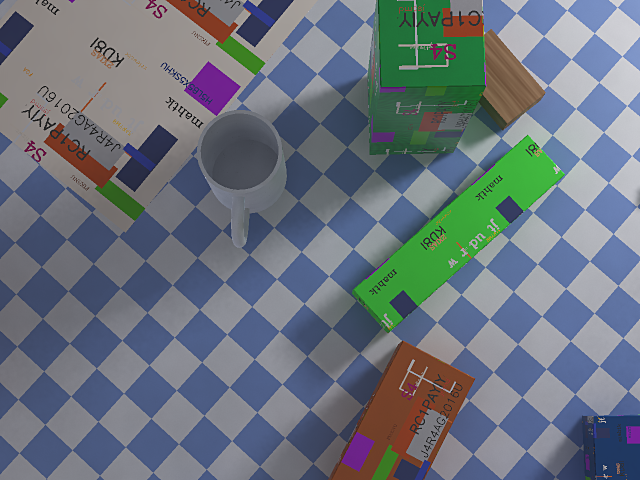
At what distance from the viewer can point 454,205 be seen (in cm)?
95.7

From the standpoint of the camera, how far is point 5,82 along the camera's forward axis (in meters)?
1.012

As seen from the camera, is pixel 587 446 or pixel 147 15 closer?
pixel 587 446

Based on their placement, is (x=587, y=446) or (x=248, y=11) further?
(x=248, y=11)

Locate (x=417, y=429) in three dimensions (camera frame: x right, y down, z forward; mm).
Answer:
(77, 149, 900)

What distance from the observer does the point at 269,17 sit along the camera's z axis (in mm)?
1018

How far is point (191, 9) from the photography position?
1.020 metres

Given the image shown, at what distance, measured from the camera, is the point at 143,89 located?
3.313ft

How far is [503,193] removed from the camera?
95.8 cm

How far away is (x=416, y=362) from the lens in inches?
35.73

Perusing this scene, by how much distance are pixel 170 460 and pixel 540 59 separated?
473 mm

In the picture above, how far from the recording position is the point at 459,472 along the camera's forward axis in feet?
3.155

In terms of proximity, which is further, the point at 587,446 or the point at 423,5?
the point at 587,446

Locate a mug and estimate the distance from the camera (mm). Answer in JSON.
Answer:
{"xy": [242, 165], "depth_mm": 996}

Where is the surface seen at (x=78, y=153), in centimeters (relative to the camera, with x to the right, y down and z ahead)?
(-21.1, -7.6, 100.2)

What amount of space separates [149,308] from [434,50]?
0.352 metres

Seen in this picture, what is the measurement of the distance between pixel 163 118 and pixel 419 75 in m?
0.300

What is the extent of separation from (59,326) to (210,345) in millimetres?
131
